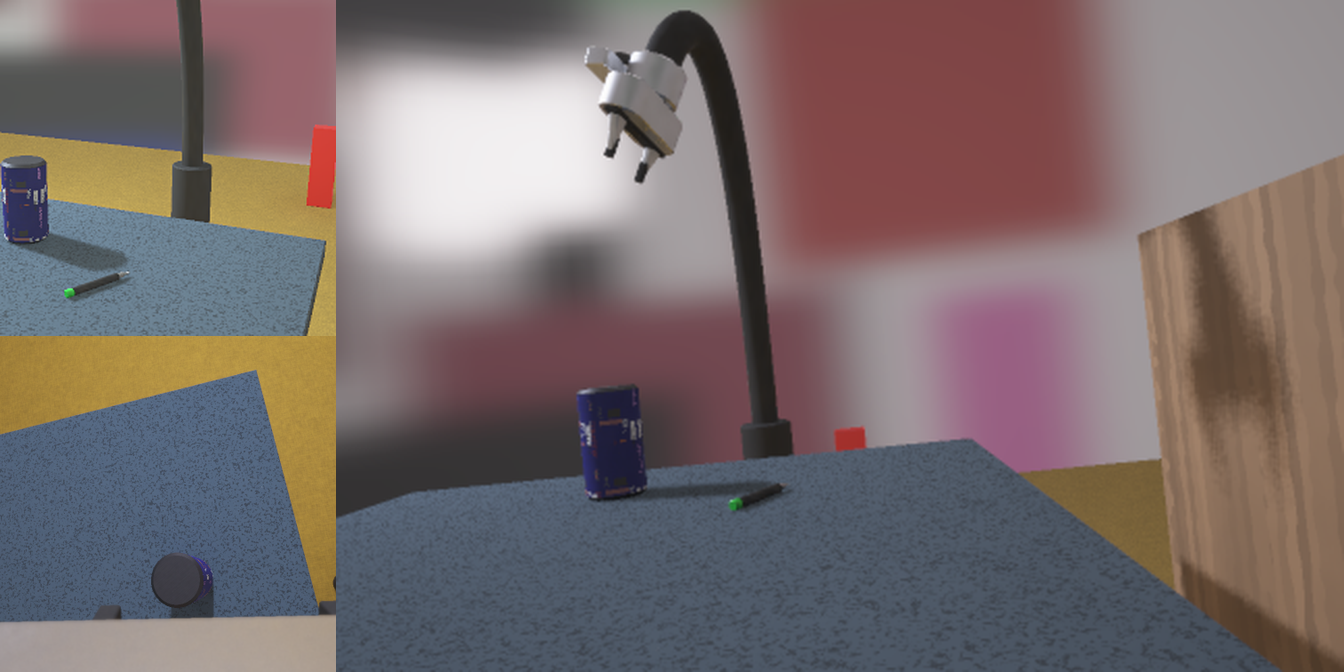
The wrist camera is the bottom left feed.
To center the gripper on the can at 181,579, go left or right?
left
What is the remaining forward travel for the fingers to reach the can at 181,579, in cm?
25.5
